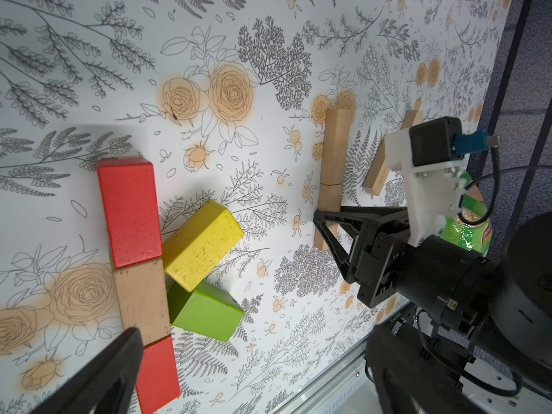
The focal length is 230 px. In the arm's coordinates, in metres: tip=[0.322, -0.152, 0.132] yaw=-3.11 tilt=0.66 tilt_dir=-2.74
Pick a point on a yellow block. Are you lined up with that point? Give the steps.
Yellow block: pixel (203, 240)
Where the gripper would land if lowered vertically: (180, 258)
Error right in the image ~ 0.016 m
Error up in the image ~ 0.008 m
Image right, in the arm's axes = (cos(yaw), sin(yaw)) = (cos(-3.11), sin(-3.11)) = (-1.000, -0.032)
Image up, in the arm's axes = (-sin(yaw), cos(yaw)) = (0.032, -1.000)
Move = error right * image right + error up * image up = 0.016 * (-1.000, -0.032) + 0.008 * (0.032, -1.000) = (-0.016, -0.009) m
Target = tip + move = (0.322, -0.152) + (-0.016, -0.009) = (0.306, -0.161) m
Length of the move = sqrt((-0.016)**2 + (-0.009)**2) = 0.018 m
Lined up (within 0.02 m)? 0.018 < 0.02, so yes
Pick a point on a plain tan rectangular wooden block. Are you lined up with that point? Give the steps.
Plain tan rectangular wooden block: pixel (138, 279)
Where the gripper would land if lowered vertically: (180, 258)
Error right in the image ~ -0.027 m
Error up in the image ~ -0.007 m
Image right, in the arm's axes = (cos(yaw), sin(yaw)) = (cos(-3.11), sin(-3.11)) = (-1.000, -0.032)
Image up, in the arm's axes = (-sin(yaw), cos(yaw)) = (0.032, -1.000)
Move = error right * image right + error up * image up = -0.027 * (-1.000, -0.032) + (-0.007) * (0.032, -1.000) = (0.027, 0.008) m
Target = tip + move = (0.322, -0.152) + (0.027, 0.008) = (0.349, -0.144) m
Length of the move = sqrt(0.027**2 + 0.008**2) = 0.028 m
Lined up (within 0.02 m)? 0.028 >= 0.02, so no
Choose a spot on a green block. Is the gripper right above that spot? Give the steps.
Green block: pixel (205, 311)
Where the gripper would land if lowered vertically: (180, 258)
Error right in the image ~ 0.016 m
Error up in the image ~ -0.049 m
Image right, in the arm's axes = (cos(yaw), sin(yaw)) = (cos(-3.11), sin(-3.11)) = (-1.000, -0.032)
Image up, in the arm's axes = (-sin(yaw), cos(yaw)) = (0.032, -1.000)
Move = error right * image right + error up * image up = 0.016 * (-1.000, -0.032) + (-0.049) * (0.032, -1.000) = (-0.018, 0.048) m
Target = tip + move = (0.322, -0.152) + (-0.018, 0.048) = (0.304, -0.104) m
Length of the move = sqrt((-0.018)**2 + 0.048**2) = 0.051 m
Lined up (within 0.02 m)? 0.051 >= 0.02, so no
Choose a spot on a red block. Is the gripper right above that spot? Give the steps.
Red block: pixel (125, 174)
Where the gripper would land if lowered vertically: (180, 258)
Error right in the image ~ -0.028 m
Error up in the image ~ 0.056 m
Image right, in the arm's axes = (cos(yaw), sin(yaw)) = (cos(-3.11), sin(-3.11)) = (-1.000, -0.032)
Image up, in the arm's axes = (-sin(yaw), cos(yaw)) = (0.032, -1.000)
Move = error right * image right + error up * image up = -0.028 * (-1.000, -0.032) + 0.056 * (0.032, -1.000) = (0.030, -0.055) m
Target = tip + move = (0.322, -0.152) + (0.030, -0.055) = (0.352, -0.207) m
Length of the move = sqrt(0.030**2 + (-0.055)**2) = 0.063 m
Lined up (within 0.02 m)? 0.063 >= 0.02, so no
